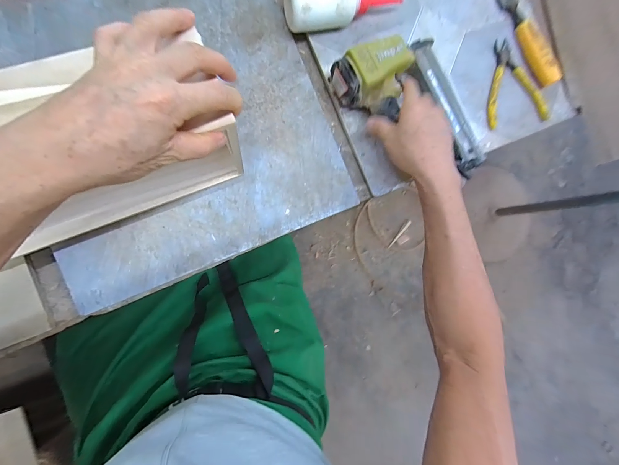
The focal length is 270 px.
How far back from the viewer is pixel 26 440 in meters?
0.521

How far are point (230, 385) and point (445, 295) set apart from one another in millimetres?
301

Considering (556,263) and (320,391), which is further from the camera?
(556,263)

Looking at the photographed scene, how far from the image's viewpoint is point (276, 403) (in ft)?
1.258

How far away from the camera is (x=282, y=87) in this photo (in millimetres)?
405

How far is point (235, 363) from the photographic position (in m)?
0.402

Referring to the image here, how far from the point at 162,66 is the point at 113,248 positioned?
262 millimetres

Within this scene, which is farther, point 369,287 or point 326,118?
point 369,287

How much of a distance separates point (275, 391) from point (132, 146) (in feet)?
1.189

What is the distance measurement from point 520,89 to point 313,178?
0.382 m

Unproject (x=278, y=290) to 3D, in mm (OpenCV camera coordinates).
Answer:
(-56, 106, 494)

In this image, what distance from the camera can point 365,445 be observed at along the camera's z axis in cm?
100.4

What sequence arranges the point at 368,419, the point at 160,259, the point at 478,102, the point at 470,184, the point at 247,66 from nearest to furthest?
the point at 160,259
the point at 247,66
the point at 478,102
the point at 368,419
the point at 470,184

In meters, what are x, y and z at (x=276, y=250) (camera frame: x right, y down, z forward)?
(-0.067, 0.036, 0.555)

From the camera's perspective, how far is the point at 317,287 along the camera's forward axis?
1.067 meters

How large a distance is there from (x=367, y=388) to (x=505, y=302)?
2.504 ft

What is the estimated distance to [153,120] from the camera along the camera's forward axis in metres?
0.172

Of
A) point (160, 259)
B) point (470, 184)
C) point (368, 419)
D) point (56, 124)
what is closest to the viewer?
point (56, 124)

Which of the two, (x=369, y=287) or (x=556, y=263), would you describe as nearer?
(x=369, y=287)

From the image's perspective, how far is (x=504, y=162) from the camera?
4.169 feet

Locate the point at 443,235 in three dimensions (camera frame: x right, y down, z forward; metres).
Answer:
(0.143, 0.003, 0.292)

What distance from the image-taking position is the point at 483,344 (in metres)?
0.274

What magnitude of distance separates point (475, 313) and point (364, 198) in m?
0.217
